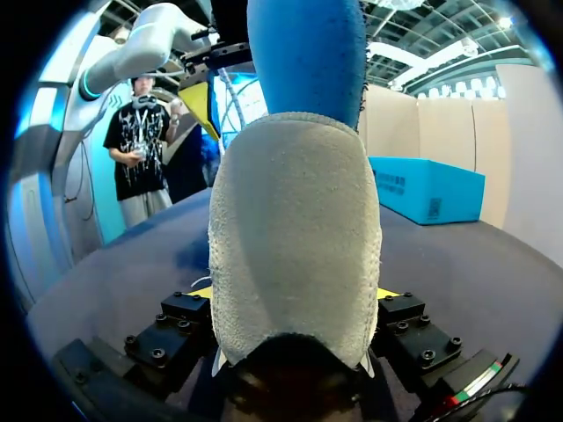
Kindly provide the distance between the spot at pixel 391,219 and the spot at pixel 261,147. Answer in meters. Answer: about 0.388 metres
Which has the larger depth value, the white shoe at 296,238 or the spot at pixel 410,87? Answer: the spot at pixel 410,87
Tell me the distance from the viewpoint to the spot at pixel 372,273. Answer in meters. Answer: about 0.061 metres
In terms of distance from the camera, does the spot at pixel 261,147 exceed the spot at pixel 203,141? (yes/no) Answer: no
